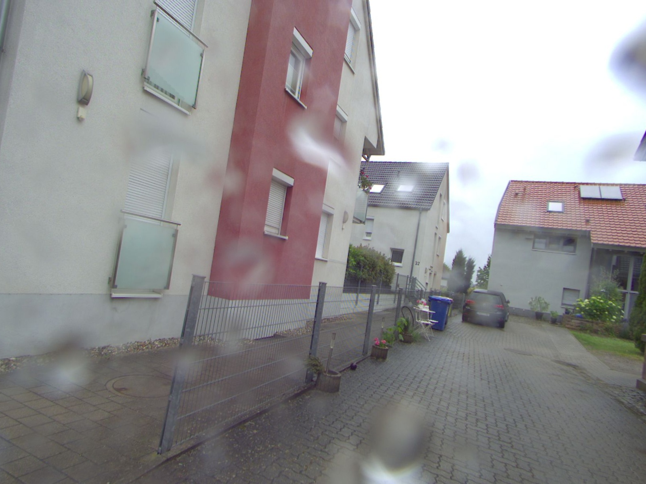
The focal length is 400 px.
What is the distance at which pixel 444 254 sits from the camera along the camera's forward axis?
3399cm

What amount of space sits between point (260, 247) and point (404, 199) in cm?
2017

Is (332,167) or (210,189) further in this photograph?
(332,167)

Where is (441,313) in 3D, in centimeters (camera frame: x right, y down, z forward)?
(392, 229, 1337)

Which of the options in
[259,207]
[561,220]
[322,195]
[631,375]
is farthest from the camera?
[561,220]

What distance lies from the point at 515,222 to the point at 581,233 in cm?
372

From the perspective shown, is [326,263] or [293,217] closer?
[293,217]

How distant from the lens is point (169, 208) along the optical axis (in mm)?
6316

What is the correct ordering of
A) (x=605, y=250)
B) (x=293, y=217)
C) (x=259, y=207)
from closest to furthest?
(x=259, y=207) < (x=293, y=217) < (x=605, y=250)

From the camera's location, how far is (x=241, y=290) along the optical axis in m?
7.27

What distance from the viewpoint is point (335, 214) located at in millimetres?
12200

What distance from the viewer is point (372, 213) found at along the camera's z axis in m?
26.7

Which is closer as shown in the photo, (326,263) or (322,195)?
(322,195)

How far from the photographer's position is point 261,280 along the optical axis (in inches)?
310

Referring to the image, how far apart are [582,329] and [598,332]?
62 centimetres

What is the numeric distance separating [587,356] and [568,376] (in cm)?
513

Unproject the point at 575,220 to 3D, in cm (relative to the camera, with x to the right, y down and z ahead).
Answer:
(1612, -129, 2631)

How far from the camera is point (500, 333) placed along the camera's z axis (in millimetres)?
16036

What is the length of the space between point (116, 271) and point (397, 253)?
78.8 feet

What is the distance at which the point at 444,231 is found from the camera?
3259 cm

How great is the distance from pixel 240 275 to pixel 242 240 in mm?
608

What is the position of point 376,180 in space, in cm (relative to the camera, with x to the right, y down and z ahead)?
(392, -440, 2970)

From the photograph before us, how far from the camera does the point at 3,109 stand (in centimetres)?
407
